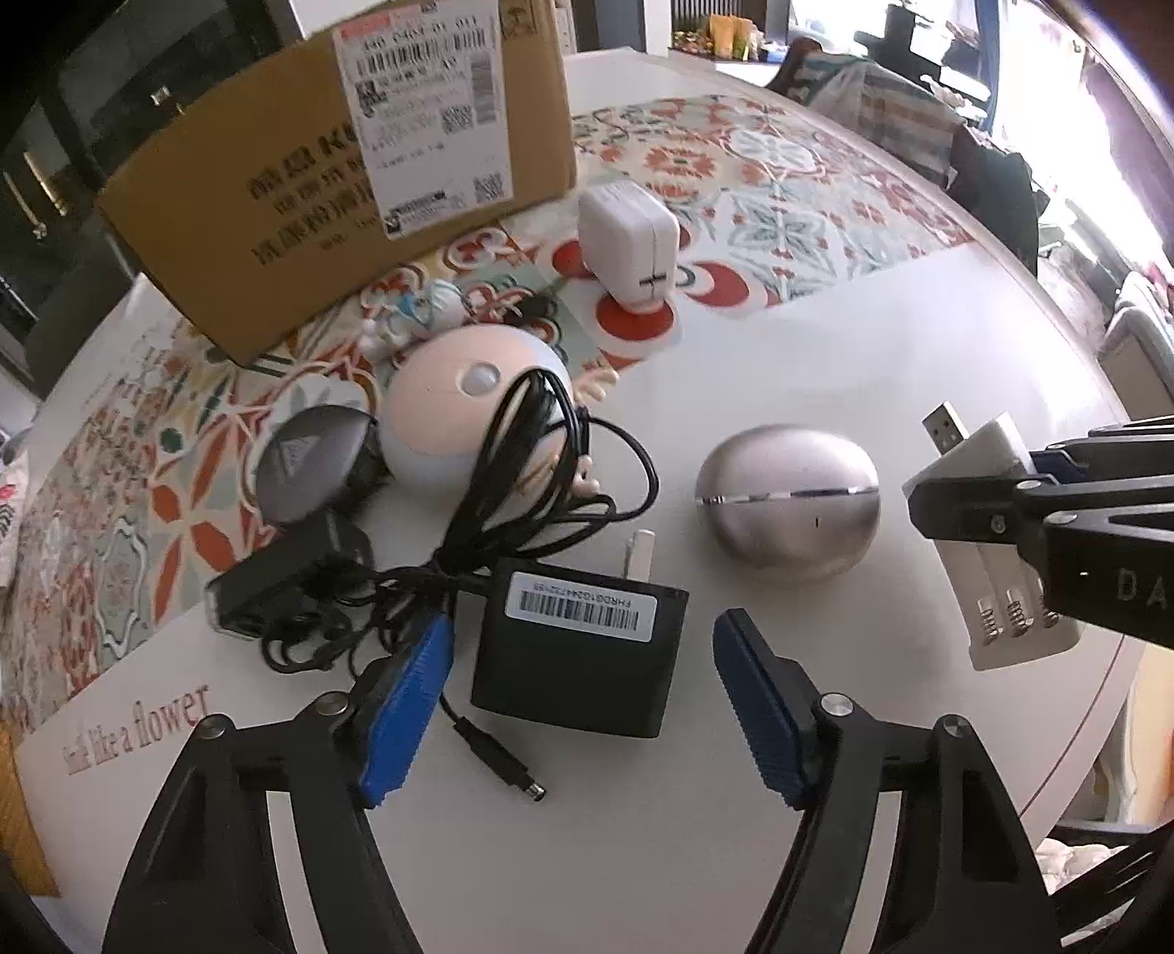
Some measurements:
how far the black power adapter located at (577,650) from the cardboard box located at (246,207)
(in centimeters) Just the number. 23.3
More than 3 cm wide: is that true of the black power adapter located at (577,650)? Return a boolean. true
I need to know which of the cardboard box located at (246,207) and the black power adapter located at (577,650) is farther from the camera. cardboard box
